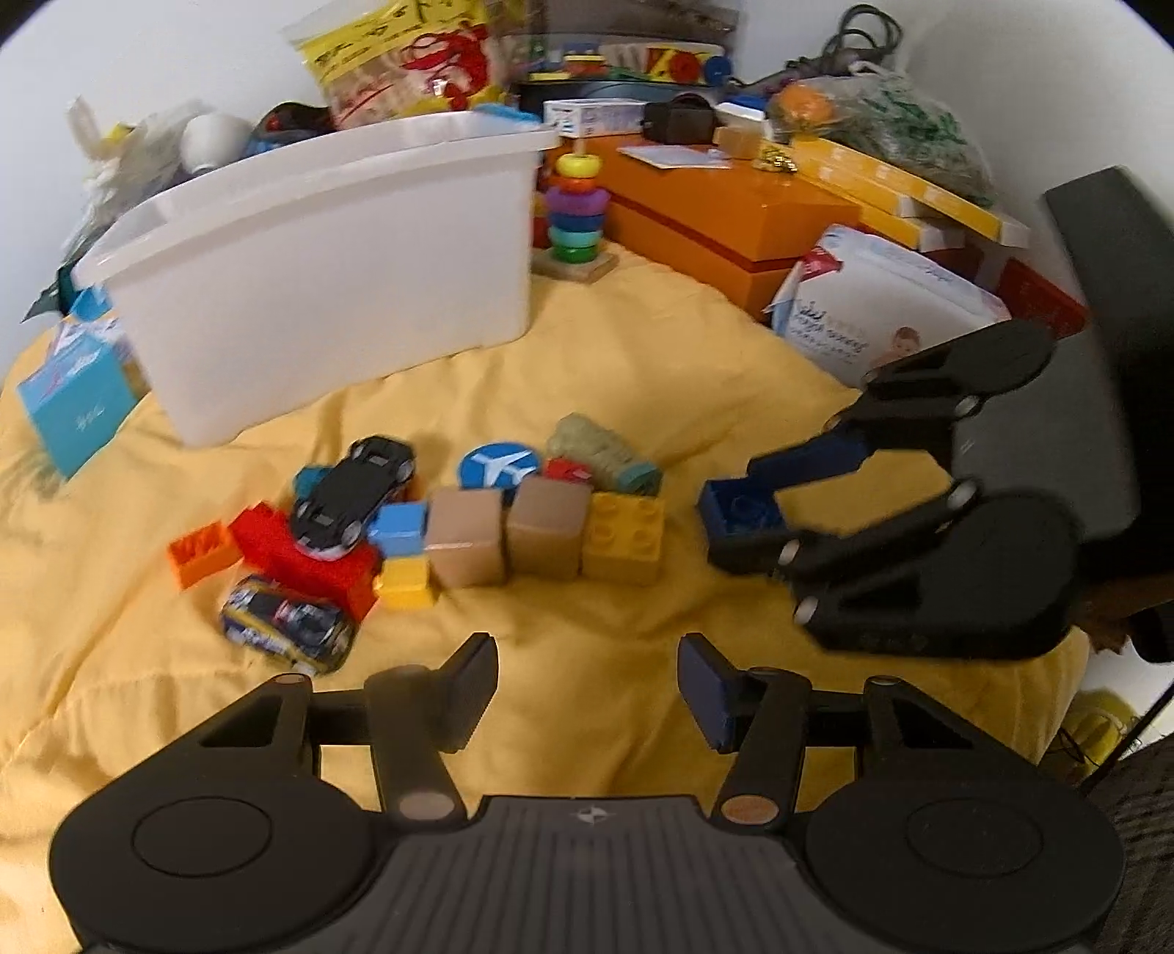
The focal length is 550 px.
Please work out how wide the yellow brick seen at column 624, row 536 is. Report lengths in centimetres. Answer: 3.1 centimetres.
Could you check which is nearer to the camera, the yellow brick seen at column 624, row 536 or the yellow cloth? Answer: The yellow brick.
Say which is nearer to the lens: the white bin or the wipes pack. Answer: The white bin.
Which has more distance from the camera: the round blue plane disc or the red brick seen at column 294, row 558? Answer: The round blue plane disc.
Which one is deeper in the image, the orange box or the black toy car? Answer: The orange box.
